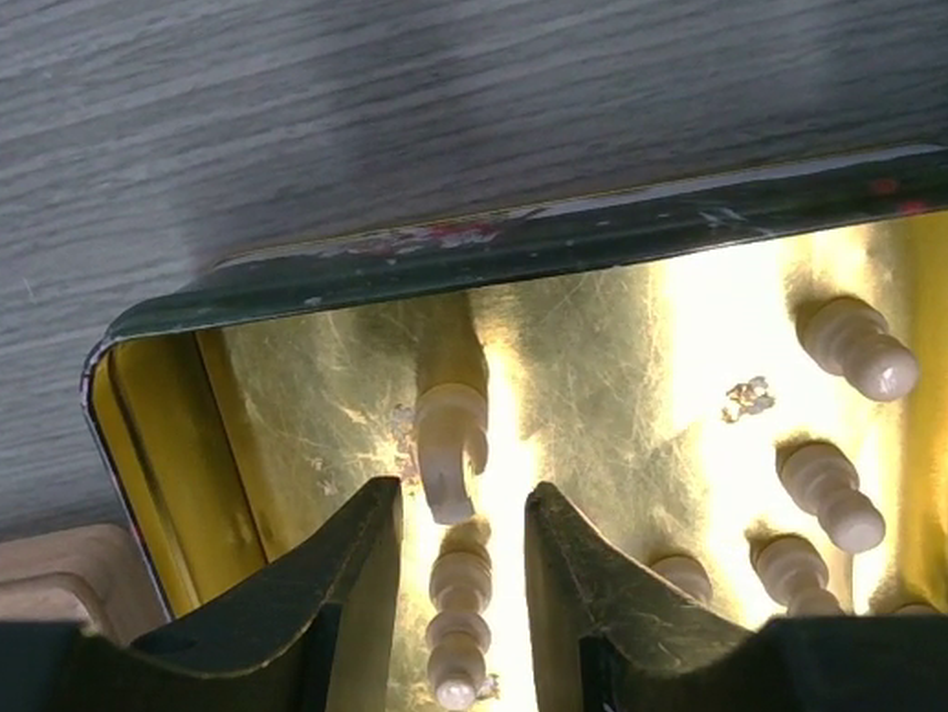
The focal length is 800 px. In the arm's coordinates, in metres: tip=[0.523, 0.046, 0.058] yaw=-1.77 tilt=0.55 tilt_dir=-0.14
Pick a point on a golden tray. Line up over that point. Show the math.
Golden tray: at (609, 305)
Going straight down, the gripper lands at: (456, 497)
Offset right in the image: about 0.032 m
Offset up in the image: about 0.029 m
Image right, in the arm's axes = (cos(yaw), sin(yaw)) = (cos(-1.77), sin(-1.77)) = (-0.198, -0.980)
Image up, in the arm's axes = (-sin(yaw), cos(yaw)) = (0.980, -0.198)
Move = offset right * image right + offset up * image up = 0.032 * (-0.198, -0.980) + 0.029 * (0.980, -0.198) = (0.022, -0.037) m
New position = tip + move = (0.523, 0.046) + (0.022, -0.037) = (0.545, 0.009) m
Length of the move = sqrt(0.022^2 + (-0.037)^2) = 0.043 m
Lined up before the move (within 0.02 m)? 0.043 >= 0.02, so no
